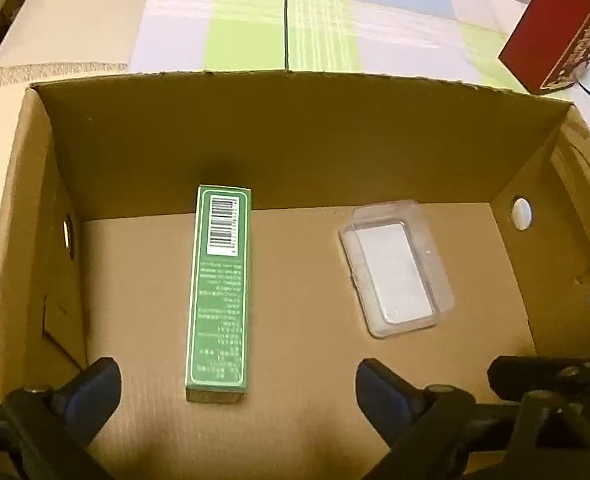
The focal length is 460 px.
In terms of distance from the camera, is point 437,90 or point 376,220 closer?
point 437,90

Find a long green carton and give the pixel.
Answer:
[219, 293]

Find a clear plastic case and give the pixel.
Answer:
[397,268]

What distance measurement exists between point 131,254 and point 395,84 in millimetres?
192

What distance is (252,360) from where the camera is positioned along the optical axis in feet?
0.88

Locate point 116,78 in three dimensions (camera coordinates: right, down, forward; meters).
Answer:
(-0.080, -0.075, 0.192)

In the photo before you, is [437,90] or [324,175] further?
[324,175]

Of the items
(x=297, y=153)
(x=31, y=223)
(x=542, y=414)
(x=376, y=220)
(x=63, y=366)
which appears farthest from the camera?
(x=376, y=220)

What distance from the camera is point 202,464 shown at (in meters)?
0.23

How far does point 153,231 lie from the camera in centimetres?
29.5

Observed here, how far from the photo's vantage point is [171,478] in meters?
0.23

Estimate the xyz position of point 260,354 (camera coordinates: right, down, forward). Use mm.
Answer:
(-20, 69, 273)

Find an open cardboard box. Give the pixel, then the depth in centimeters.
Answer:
(310,132), 25.7 centimeters

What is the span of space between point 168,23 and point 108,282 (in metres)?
0.27

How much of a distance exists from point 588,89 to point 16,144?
0.63 meters

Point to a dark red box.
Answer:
(563, 33)

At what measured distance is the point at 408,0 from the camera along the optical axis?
49.7 centimetres

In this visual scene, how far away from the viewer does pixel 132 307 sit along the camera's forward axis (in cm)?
26.9

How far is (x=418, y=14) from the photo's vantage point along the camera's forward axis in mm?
485

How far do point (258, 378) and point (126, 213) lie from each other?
0.14 meters

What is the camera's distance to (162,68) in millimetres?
367
